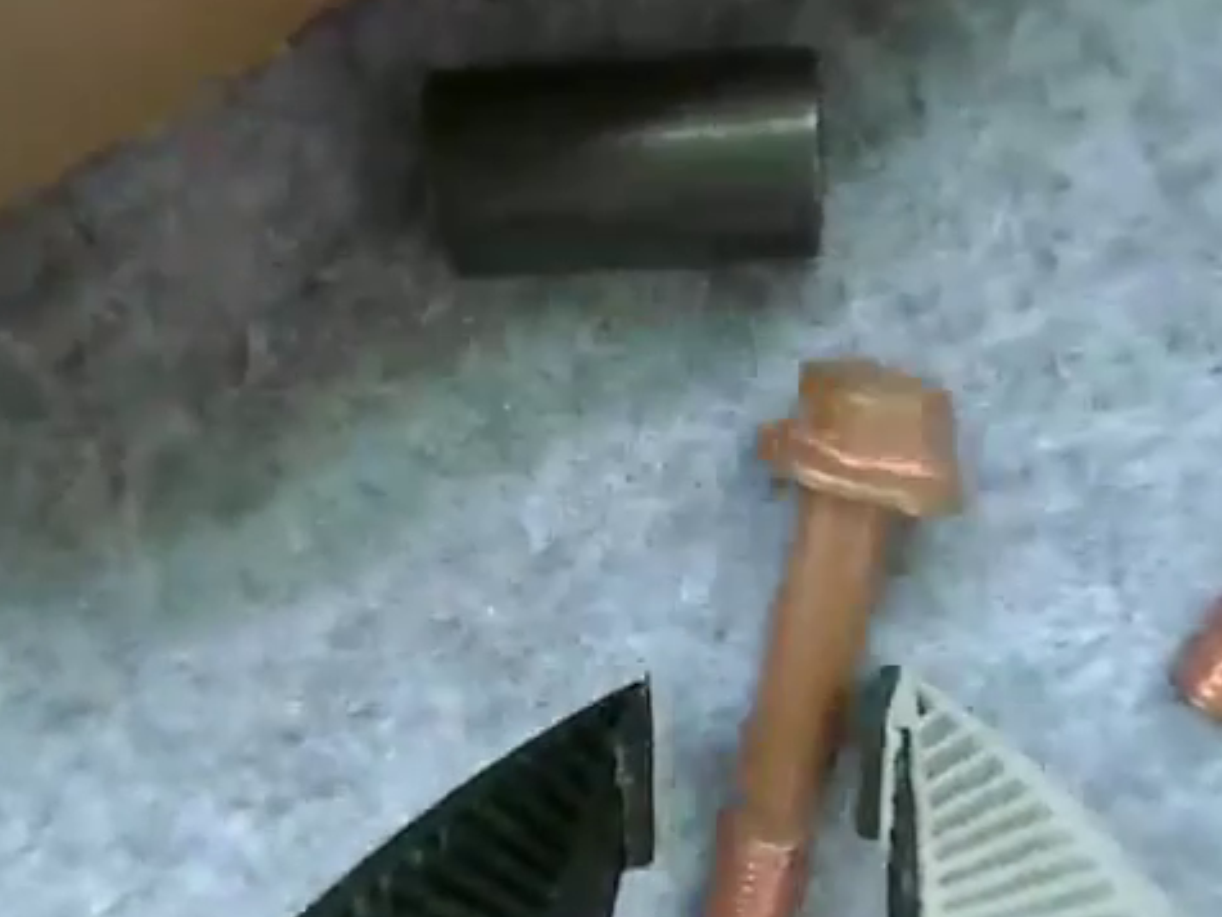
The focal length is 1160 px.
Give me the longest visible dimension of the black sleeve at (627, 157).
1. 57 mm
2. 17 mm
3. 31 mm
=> 3
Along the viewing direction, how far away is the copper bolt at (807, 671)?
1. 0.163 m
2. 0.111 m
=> 2
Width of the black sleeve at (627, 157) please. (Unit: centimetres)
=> 1.6 cm
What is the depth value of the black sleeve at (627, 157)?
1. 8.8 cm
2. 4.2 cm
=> 1
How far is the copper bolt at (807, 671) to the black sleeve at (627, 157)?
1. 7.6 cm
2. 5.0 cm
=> 2
